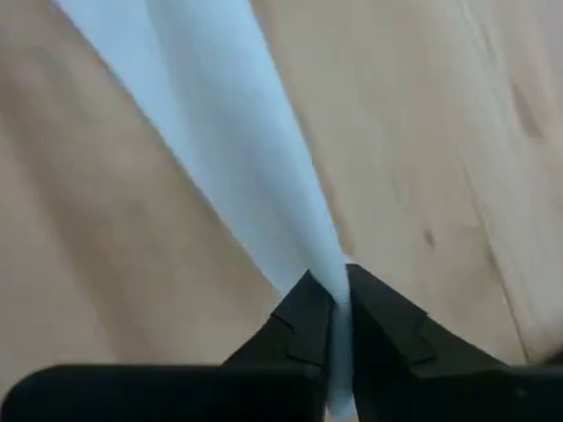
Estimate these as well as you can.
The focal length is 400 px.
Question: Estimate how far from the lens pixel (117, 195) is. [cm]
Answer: The depth is 19.4 cm.

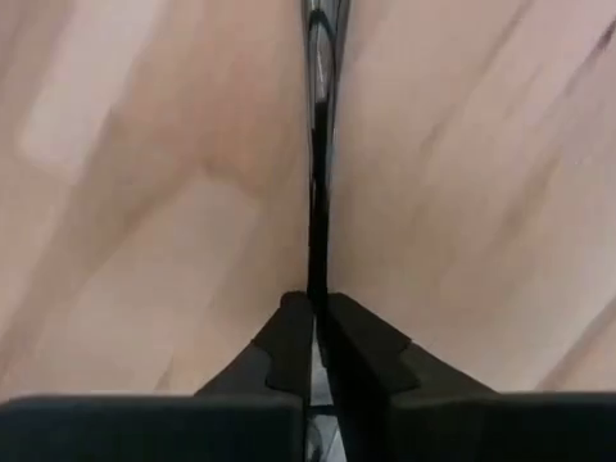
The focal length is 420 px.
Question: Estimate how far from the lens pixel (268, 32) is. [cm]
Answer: The depth is 9.3 cm.

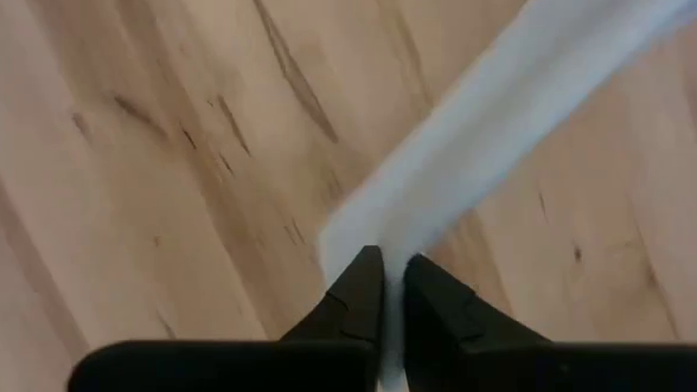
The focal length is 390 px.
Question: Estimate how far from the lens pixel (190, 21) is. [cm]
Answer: The depth is 19.2 cm.

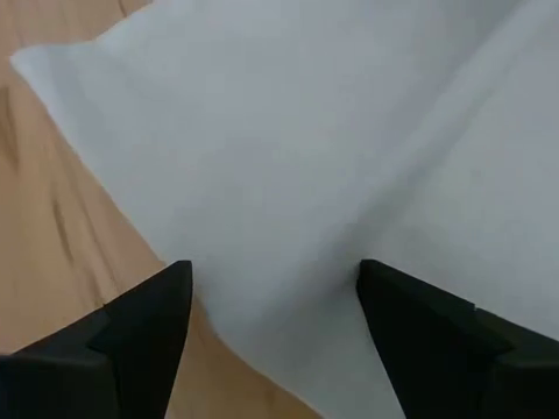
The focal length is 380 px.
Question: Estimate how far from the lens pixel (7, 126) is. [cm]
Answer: The depth is 11.9 cm.

